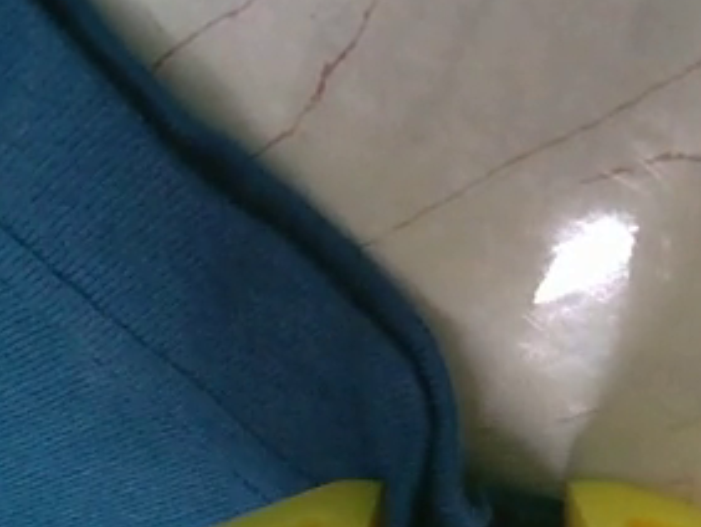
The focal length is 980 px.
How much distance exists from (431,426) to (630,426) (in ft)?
0.06

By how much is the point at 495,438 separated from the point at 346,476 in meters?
0.01

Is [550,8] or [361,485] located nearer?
[550,8]

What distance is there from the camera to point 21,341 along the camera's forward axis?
92mm

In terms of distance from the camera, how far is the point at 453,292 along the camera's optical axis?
8.1cm

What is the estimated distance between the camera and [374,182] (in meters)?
0.08

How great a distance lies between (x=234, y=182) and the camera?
78 mm

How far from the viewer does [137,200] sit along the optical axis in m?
0.08

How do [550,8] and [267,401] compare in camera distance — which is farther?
[267,401]

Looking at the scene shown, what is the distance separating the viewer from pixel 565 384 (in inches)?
3.30

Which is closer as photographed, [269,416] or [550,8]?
[550,8]

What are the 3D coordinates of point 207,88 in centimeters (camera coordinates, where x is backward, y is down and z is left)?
(-7.5, -1.3, 1.1)

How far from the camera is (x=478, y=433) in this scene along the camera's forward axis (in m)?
0.09

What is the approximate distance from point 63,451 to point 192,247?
3.1 centimetres

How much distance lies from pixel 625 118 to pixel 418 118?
0.01 meters

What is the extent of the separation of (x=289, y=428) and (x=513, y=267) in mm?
26

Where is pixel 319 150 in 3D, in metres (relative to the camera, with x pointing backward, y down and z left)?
(-0.075, -0.009, 0.002)

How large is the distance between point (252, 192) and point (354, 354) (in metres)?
0.02

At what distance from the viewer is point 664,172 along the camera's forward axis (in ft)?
0.22

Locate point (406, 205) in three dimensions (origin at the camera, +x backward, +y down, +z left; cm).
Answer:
(-7.6, -0.5, -0.4)

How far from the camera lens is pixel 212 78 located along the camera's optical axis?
7.4 cm
